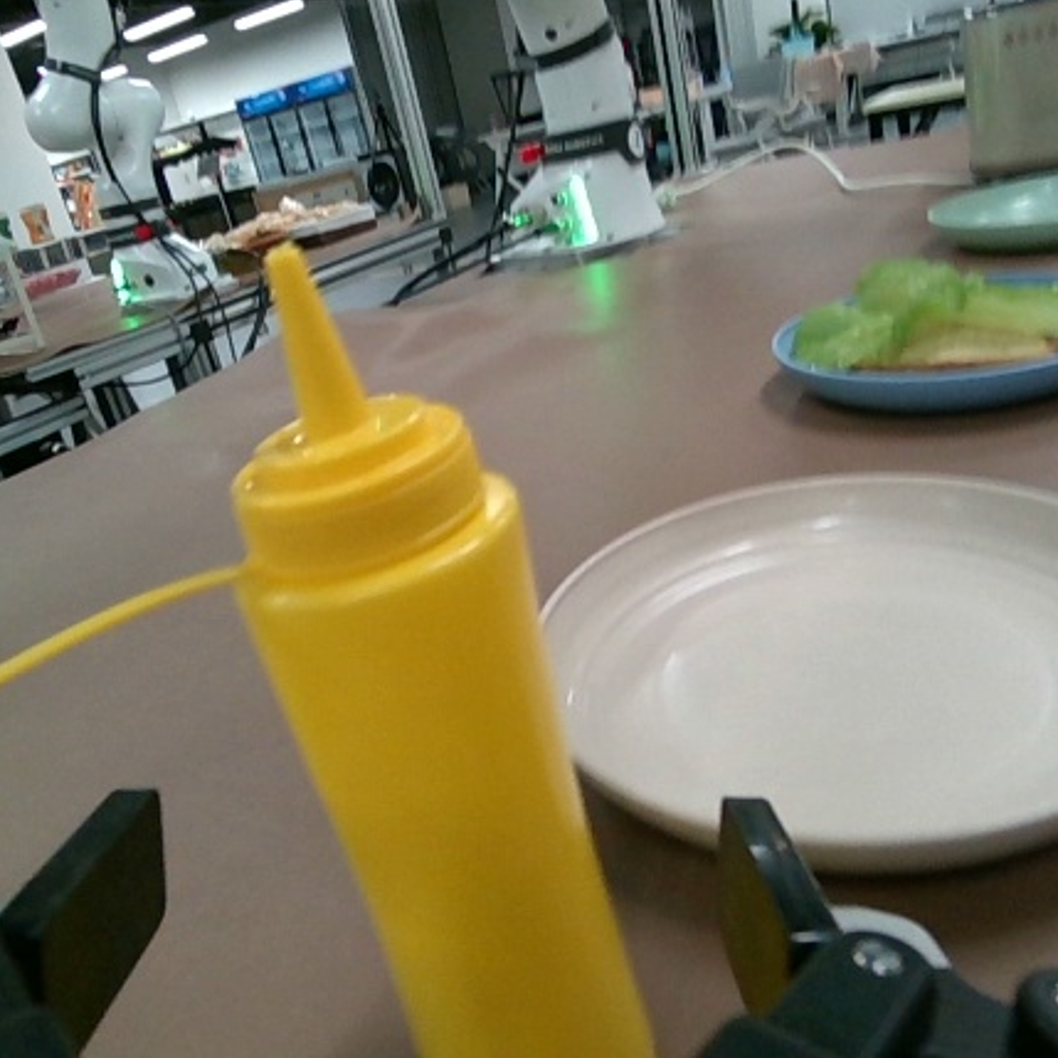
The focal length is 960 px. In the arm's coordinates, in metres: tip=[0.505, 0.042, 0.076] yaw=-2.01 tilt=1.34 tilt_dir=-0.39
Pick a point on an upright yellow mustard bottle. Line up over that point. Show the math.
Upright yellow mustard bottle: at (420, 728)
Spot straight below the gripper: (449, 817)
Offset right in the image ≈ 0.005 m (measured parallel to the ground, though from here the point appears left of the landing spot)
Offset up in the image ≈ -0.018 m (measured parallel to the ground, though from here the point appears above the landing spot)
Image right, in the arm's axes = (cos(yaw), sin(yaw)) = (cos(-2.01), sin(-2.01)) = (-0.425, -0.905)
Image up, in the arm's axes = (-sin(yaw), cos(yaw)) = (0.905, -0.425)
Move = offset right · image right + offset up · image up = 0.005 · (-0.425, -0.905) + (-0.018) · (0.905, -0.425) = (-0.018, 0.003) m
Target = tip + move = (0.505, 0.042) + (-0.018, 0.003) = (0.487, 0.045) m
Distance to move = √((-0.018)² + 0.003²) = 0.018 m
Lined up before moving (within 0.02 m)? 0.018 < 0.02, so yes
